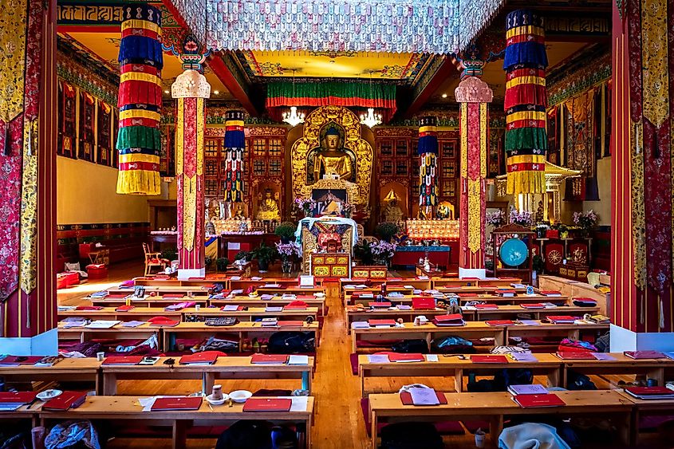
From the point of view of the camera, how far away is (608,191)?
12.0m

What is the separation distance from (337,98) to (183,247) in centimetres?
719

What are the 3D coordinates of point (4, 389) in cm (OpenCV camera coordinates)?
(-213, 106, 330)

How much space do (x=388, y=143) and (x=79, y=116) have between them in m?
9.82

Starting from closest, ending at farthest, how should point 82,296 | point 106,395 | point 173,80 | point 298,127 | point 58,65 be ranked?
point 106,395
point 82,296
point 58,65
point 173,80
point 298,127

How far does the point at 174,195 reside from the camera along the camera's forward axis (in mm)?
18000

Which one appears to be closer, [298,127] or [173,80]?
[173,80]

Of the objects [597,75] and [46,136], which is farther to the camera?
[597,75]

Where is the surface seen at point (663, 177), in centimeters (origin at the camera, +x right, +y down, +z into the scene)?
(273, -39, 431)

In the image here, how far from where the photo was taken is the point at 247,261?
1192 centimetres

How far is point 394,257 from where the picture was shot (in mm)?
13117

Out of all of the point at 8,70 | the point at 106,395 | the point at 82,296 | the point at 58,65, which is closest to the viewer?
the point at 106,395

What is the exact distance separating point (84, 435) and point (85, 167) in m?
11.7

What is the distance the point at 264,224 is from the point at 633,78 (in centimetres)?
1311

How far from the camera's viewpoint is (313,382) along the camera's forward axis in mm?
4711

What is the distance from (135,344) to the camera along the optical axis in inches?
225

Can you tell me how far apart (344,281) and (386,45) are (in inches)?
182

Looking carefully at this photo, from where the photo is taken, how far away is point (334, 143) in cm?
1777

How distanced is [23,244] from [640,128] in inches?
202

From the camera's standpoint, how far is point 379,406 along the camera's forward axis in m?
2.84

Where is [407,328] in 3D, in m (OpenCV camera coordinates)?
(0.66, 0.96, 4.77)

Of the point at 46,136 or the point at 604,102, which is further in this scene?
the point at 604,102

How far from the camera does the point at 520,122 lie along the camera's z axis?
7.61m
